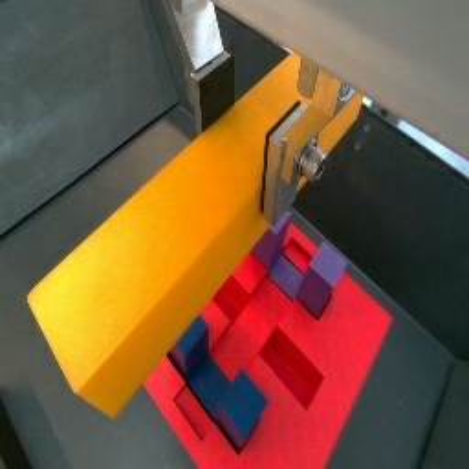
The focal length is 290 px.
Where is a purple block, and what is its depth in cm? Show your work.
Position in the image: (284, 273)
Edge pixels: (278, 285), (296, 267)
Apparent size = √((296 - 278)² + (285 - 267)²) = 25 px
Actual size ≈ 3.1 cm
Depth = focal length × actual size / apparent size = 290 × 3.1 / 25 = 36.0 cm
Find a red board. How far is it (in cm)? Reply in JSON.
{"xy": [312, 374], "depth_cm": 31.6}
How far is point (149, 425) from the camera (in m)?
0.32
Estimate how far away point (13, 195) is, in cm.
41.5
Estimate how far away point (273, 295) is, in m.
0.35
